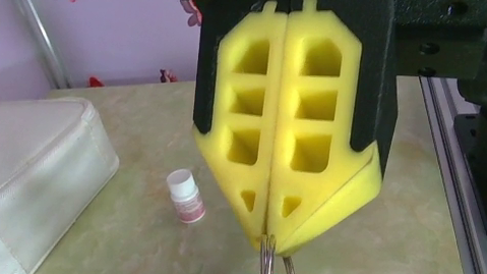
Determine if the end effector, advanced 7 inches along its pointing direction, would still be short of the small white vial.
Yes.
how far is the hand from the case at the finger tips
It's 14.7 inches.
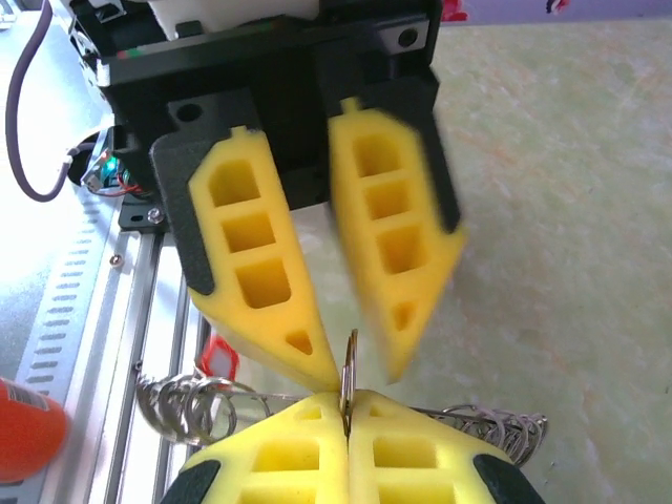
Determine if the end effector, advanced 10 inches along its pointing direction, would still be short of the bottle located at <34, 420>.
No.
